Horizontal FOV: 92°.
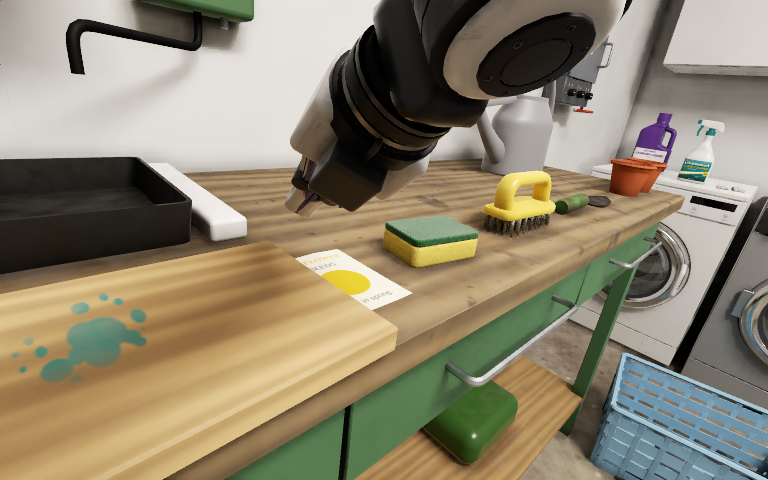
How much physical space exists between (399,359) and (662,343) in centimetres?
203.0

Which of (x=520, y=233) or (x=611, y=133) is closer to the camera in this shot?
(x=520, y=233)

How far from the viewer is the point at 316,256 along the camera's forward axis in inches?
15.28

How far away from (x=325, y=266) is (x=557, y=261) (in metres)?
0.290

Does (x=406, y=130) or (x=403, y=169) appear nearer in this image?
(x=406, y=130)

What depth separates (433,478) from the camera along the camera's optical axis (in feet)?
3.080

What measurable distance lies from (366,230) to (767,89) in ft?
7.806

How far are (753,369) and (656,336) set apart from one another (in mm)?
339

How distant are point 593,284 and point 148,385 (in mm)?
764

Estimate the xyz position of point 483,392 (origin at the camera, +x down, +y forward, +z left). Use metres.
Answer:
(0.447, 1.087, -0.292)

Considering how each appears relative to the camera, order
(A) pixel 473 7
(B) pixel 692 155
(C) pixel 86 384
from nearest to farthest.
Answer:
(A) pixel 473 7 < (C) pixel 86 384 < (B) pixel 692 155

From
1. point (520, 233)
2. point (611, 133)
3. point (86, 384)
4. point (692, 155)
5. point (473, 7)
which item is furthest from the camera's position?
point (611, 133)

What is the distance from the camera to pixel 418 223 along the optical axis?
430 millimetres

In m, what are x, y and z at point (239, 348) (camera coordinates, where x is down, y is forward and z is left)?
(0.063, 0.216, 0.084)

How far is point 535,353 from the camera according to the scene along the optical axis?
177.2 cm

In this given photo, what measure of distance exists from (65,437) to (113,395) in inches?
0.94

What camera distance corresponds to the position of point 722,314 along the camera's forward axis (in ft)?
5.162

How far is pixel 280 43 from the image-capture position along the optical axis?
2.263 feet

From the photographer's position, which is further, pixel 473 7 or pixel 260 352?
pixel 260 352

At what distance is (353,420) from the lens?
1.022 ft

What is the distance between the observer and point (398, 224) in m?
0.419

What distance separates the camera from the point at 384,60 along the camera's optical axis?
0.166m

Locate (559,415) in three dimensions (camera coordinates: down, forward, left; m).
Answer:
(0.561, 1.183, -0.561)
